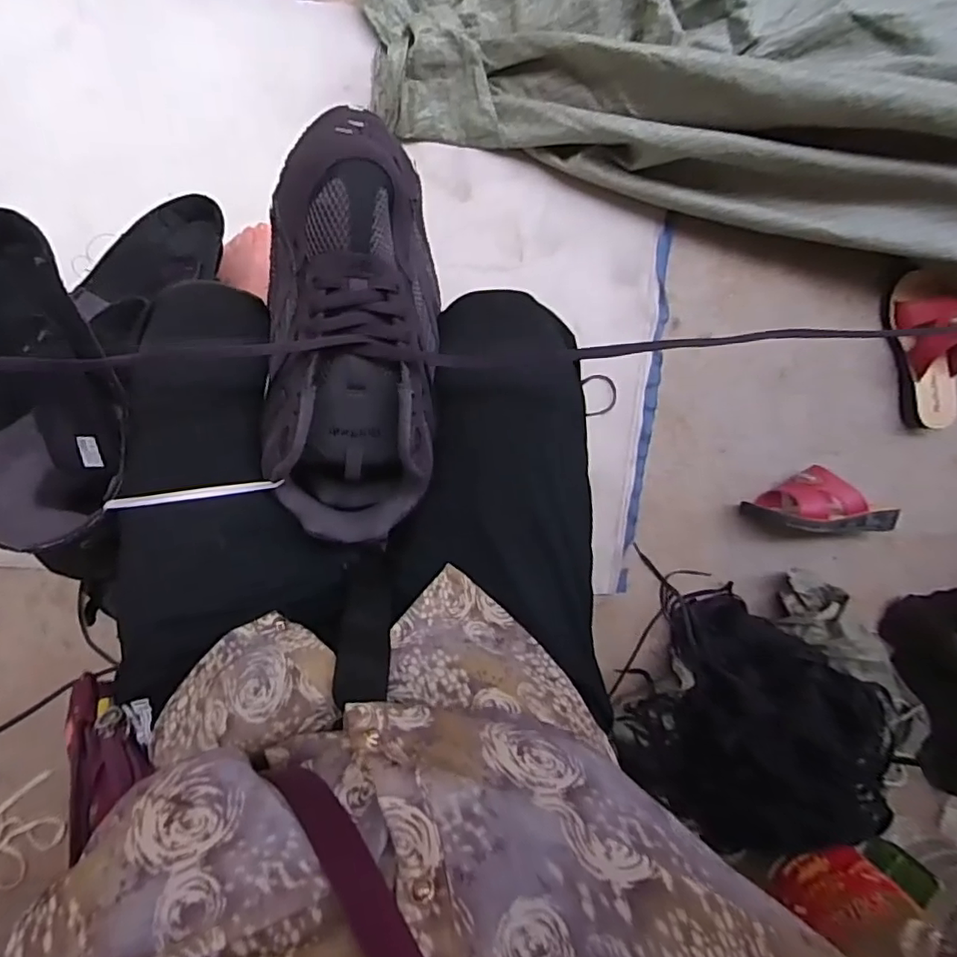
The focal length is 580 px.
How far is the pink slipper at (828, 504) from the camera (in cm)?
86.3
